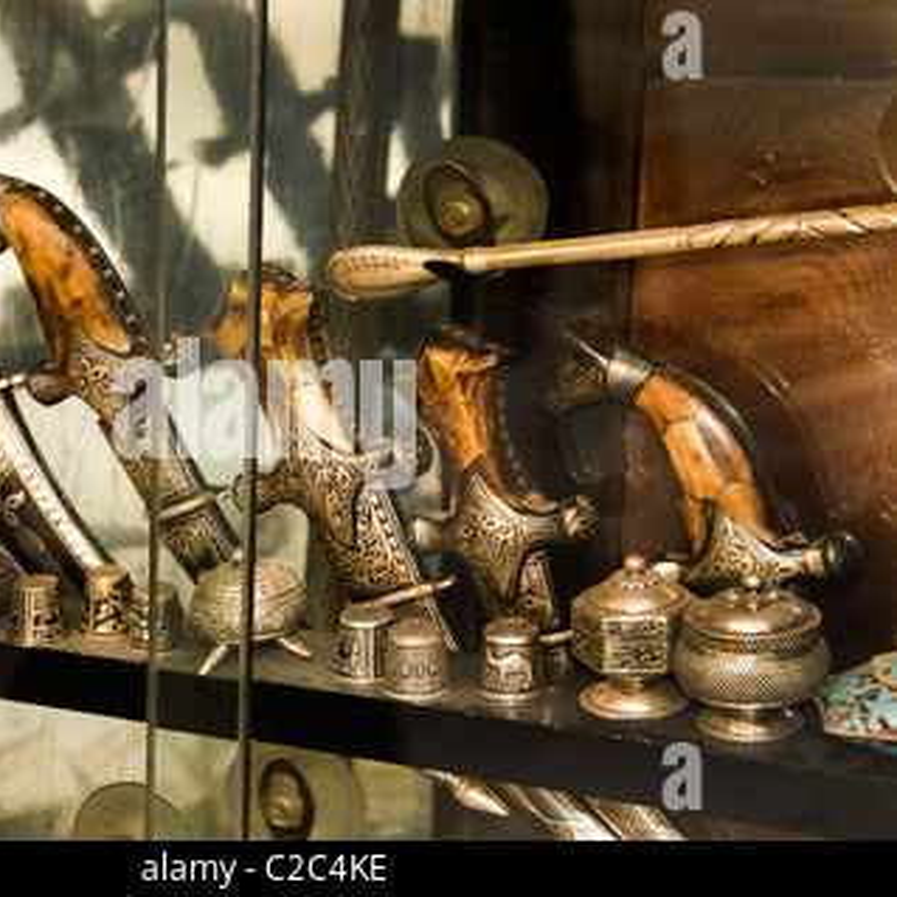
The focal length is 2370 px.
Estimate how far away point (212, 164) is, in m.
0.775
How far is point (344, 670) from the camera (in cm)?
87.9
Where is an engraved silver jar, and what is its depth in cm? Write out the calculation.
Pixel: (631, 642)
Endpoints: (628, 718), (631, 555)
Span in the image = √((631 − 628)² + (718 − 555)²) = 163 px
True span ≈ 5.8 cm
Distance = focal length × true span / span in the image = 2370 × 5.8 / 163 = 84.3 cm
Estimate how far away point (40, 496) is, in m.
0.968
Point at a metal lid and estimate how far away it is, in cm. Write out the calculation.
Pixel: (754, 620)
Endpoints: (687, 614), (819, 622)
Span in the image = √((819 − 687)² + (622 − 614)²) = 132 px
True span ≈ 4.5 cm
Distance = focal length × true span / span in the image = 2370 × 4.5 / 132 = 80.8 cm
